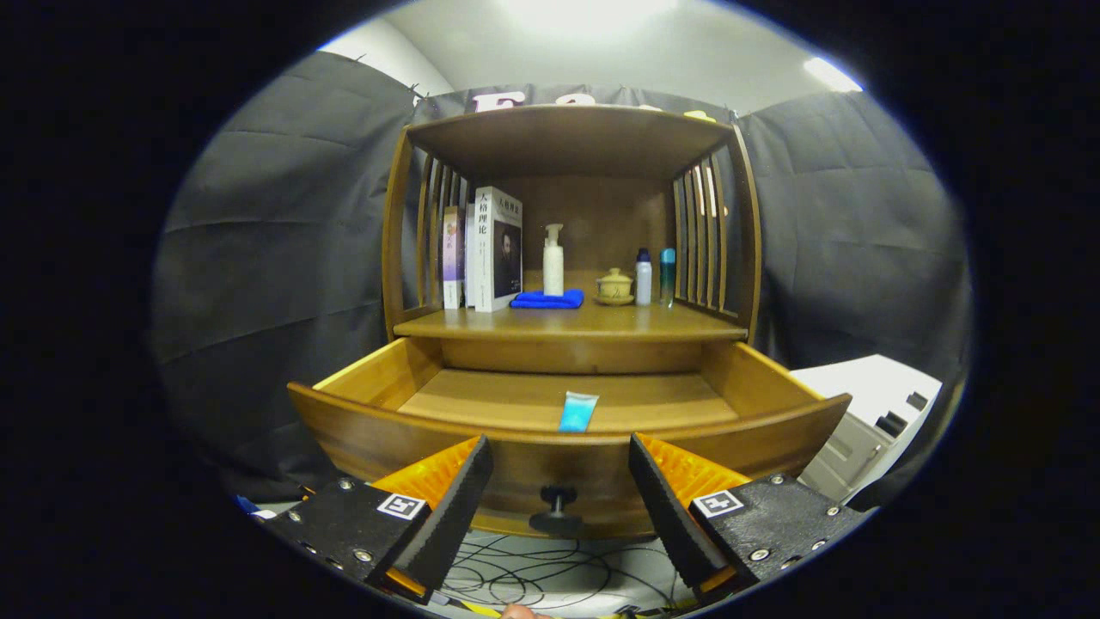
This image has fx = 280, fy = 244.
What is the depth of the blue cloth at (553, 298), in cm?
56.8
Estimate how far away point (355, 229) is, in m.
0.770
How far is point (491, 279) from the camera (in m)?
0.502
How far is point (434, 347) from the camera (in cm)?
45.2
